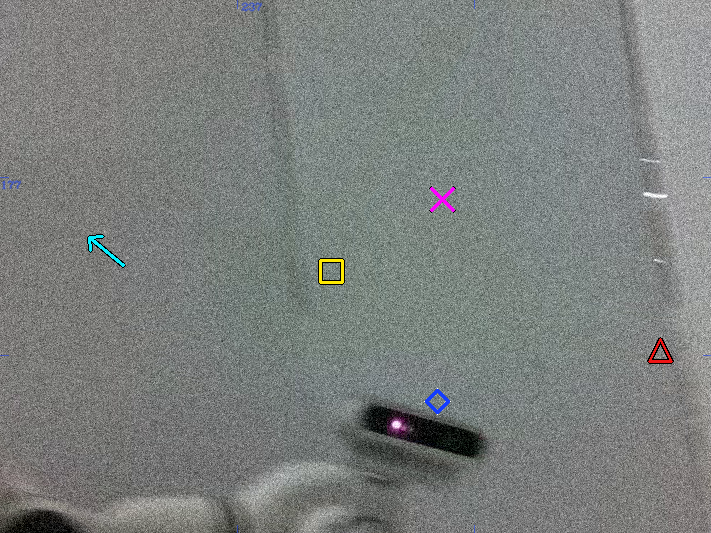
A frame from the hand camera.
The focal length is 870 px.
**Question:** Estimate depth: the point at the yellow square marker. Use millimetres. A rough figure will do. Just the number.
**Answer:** 854

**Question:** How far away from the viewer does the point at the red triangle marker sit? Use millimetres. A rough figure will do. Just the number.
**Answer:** 905

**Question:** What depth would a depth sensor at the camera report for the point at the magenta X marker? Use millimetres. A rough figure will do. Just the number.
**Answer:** 884

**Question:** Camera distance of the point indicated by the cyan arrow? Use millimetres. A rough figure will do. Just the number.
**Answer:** 818

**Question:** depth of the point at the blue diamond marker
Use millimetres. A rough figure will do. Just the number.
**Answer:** 855

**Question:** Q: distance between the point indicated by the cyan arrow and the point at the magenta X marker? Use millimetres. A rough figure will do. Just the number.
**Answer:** 342

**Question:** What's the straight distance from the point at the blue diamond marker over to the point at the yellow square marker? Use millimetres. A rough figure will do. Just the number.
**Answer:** 167

